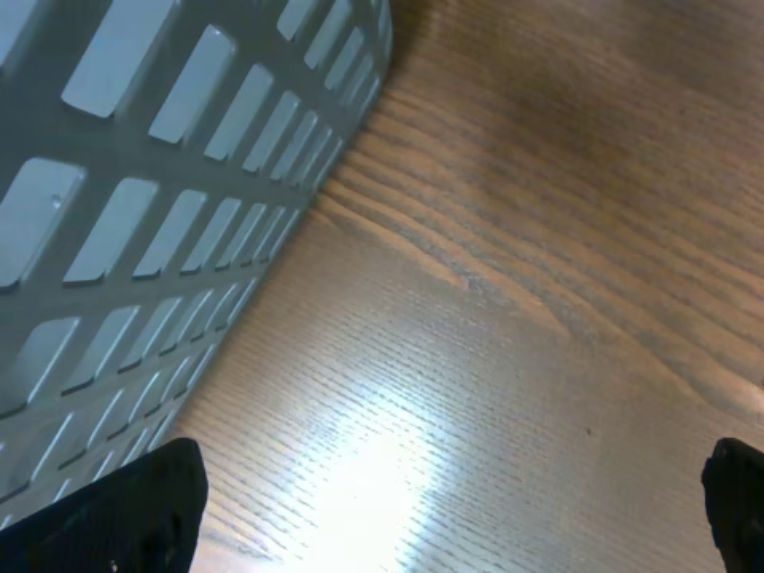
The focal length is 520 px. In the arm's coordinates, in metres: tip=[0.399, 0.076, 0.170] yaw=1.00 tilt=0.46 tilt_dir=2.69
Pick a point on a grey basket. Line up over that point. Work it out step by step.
Grey basket: at (150, 118)
Where the gripper would land: (467, 351)
Gap right in the picture: about -0.059 m
Gap up in the picture: about 0.066 m
Picture right, in the arm's axes = (cos(yaw), sin(yaw)) = (cos(1.00), sin(1.00)) = (0.540, 0.841)
Picture up, in the arm's axes = (-sin(yaw), cos(yaw)) = (-0.841, 0.540)
Move = gap right * picture right + gap up * picture up = -0.059 * (0.540, 0.841) + 0.066 * (-0.841, 0.540) = (-0.087, -0.014) m
New position = tip + move = (0.399, 0.076) + (-0.087, -0.014) = (0.312, 0.062) m
Length of the move = sqrt((-0.087)^2 + (-0.014)^2) = 0.088 m
Lined up before the move (within 0.02 m)? 0.088 >= 0.02, so no
